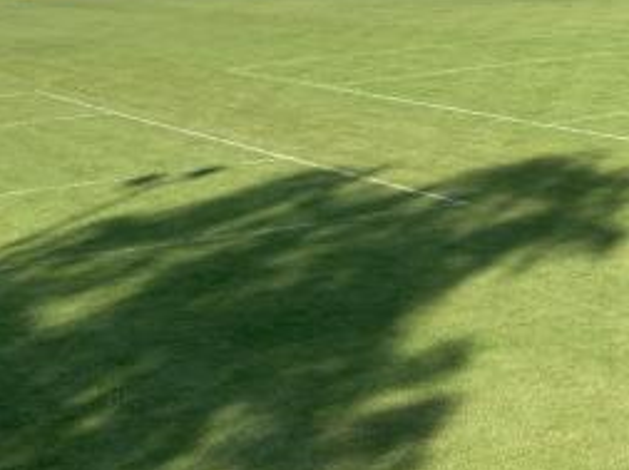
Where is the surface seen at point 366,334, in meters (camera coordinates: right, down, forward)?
(0.37, 0.70, 12.21)

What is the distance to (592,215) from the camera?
1577 centimetres

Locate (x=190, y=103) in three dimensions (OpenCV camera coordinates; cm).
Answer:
(-193, -204, 2643)

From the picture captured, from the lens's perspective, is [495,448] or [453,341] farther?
[453,341]

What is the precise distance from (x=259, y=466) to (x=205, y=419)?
1037mm

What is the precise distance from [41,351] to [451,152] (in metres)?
8.58

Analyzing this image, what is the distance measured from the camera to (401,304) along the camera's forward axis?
513 inches

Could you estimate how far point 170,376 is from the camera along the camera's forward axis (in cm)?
1146

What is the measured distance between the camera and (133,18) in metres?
47.5

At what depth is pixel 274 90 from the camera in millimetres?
27390

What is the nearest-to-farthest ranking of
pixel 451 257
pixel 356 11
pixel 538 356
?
1. pixel 538 356
2. pixel 451 257
3. pixel 356 11

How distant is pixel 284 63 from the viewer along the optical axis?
3170 cm

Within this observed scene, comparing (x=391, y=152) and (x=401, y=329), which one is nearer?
(x=401, y=329)

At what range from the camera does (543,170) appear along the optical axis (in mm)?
18352

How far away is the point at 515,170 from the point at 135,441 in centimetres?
913

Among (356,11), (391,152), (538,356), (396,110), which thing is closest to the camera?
(538,356)

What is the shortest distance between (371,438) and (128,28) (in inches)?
1361

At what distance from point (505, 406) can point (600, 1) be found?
33.4 meters

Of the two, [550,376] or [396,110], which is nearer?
[550,376]

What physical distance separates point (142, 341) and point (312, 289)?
1.77m

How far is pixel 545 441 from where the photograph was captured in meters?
9.65

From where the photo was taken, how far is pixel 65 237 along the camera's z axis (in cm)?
1639

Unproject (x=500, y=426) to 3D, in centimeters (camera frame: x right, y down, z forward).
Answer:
(108, 110, 998)
